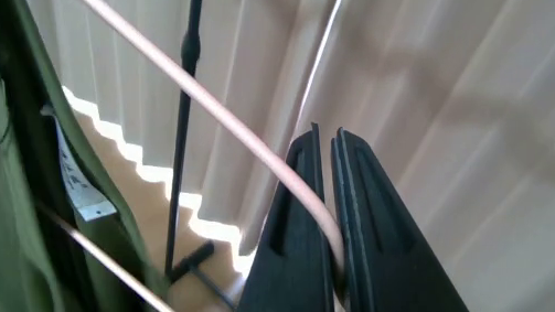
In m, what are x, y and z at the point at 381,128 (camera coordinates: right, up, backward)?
(0.214, 0.057, -0.730)

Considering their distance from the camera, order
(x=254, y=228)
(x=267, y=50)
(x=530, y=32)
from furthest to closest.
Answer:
(x=254, y=228)
(x=267, y=50)
(x=530, y=32)

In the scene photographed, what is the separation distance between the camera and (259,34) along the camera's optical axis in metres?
0.76

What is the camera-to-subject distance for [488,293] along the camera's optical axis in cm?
80.4

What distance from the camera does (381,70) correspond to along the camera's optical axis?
0.68 metres

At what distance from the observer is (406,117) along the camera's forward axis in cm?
68.5

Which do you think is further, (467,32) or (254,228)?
(254,228)

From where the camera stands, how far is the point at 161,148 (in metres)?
1.27

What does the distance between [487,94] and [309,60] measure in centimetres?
34.6

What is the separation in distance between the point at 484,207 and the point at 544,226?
10.7 cm

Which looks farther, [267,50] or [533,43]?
[267,50]

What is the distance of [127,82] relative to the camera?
1156 mm

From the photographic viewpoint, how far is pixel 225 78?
2.993 feet

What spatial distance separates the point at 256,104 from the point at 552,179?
0.62m

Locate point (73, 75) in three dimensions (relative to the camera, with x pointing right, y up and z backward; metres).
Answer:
(-0.709, 0.281, -1.302)

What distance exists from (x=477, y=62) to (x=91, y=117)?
52.11 inches

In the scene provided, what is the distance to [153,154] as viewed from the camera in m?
1.31

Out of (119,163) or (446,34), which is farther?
(119,163)

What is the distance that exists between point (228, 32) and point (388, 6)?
1.244 feet

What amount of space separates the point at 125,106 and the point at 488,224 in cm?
111.9

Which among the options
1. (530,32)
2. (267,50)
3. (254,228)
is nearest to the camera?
(530,32)

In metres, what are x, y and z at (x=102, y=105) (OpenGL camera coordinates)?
(-0.614, 0.179, -1.308)

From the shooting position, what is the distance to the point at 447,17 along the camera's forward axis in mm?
565
